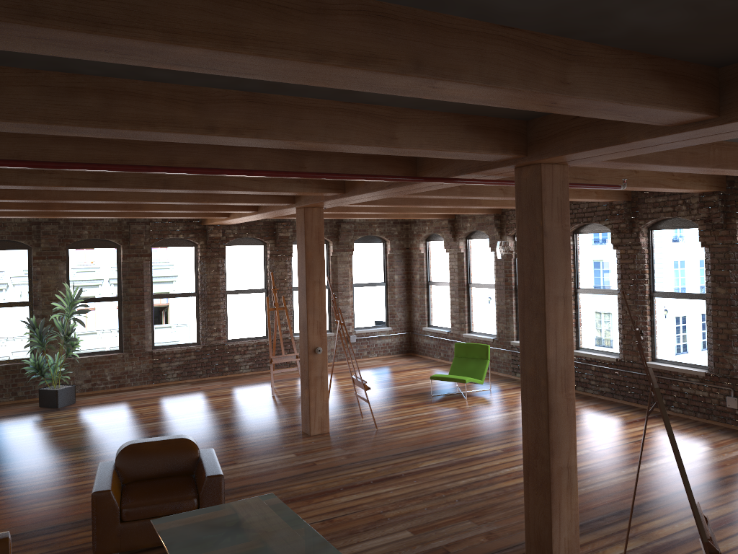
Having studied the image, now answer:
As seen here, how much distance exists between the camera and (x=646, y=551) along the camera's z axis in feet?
16.7

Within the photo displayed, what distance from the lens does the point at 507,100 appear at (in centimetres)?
292

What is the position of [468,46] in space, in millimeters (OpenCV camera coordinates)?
(404, -818, 2603)

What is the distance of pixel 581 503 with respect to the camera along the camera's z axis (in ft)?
20.0

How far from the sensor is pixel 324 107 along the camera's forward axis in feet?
12.8

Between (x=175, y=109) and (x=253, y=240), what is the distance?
1010 centimetres

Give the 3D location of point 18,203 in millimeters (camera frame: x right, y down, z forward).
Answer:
(-4523, -572, 8236)

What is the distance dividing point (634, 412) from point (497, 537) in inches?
191

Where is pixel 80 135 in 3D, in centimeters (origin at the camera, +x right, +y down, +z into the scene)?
(-156, -61, 346)

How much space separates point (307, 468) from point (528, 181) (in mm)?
4325

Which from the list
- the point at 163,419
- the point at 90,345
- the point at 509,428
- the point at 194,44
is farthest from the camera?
the point at 90,345

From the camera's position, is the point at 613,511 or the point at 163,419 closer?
the point at 613,511

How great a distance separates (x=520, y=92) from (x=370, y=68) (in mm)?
771

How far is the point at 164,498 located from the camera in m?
5.41

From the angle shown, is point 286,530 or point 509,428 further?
point 509,428

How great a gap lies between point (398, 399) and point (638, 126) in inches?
297

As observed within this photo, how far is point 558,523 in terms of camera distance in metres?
4.79

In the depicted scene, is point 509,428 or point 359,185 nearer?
point 359,185

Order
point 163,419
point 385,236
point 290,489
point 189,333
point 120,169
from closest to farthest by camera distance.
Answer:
point 120,169 < point 290,489 < point 163,419 < point 189,333 < point 385,236

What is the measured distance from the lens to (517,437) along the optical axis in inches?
326

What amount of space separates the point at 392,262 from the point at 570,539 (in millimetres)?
10353

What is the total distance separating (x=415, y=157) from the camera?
599 centimetres

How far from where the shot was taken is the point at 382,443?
818cm
